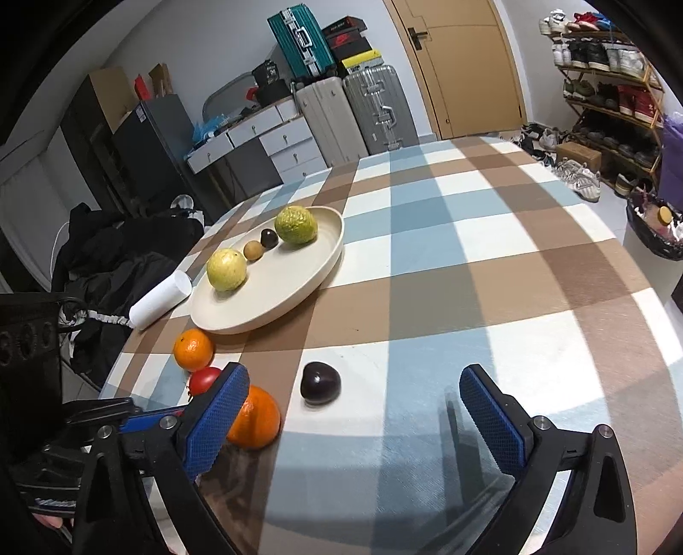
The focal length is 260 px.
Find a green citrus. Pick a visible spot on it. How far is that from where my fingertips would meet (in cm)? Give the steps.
Where the fingertips would meet: at (355, 368), depth ~ 12.9 cm
Green citrus: at (296, 224), depth ~ 27.6 cm
Forward = object depth - fingertip depth = 27.6 - 12.9 = 14.7 cm
Right of the fingertips ~ -6.4 cm
Down from the fingertips ~ -11.4 cm
Total distance = sqrt(forward**2 + right**2 + down**2) = sqrt(14.7**2 + (-6.4)**2 + (-11.4)**2) = 19.7 cm
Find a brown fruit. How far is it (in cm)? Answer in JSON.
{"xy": [253, 250], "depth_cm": 30.7}
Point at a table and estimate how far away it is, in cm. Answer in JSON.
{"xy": [491, 239], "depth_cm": 20.3}
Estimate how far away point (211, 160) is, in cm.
153.1
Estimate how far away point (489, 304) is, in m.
0.161
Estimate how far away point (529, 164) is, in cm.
28.1
